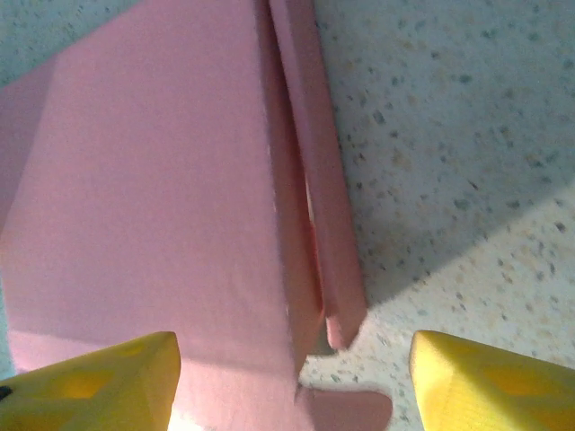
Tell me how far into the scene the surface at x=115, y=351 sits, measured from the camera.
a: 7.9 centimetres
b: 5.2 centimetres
a

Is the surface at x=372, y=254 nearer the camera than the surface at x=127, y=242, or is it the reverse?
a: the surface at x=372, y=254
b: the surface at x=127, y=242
a

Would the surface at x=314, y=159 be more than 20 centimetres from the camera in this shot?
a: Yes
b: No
b

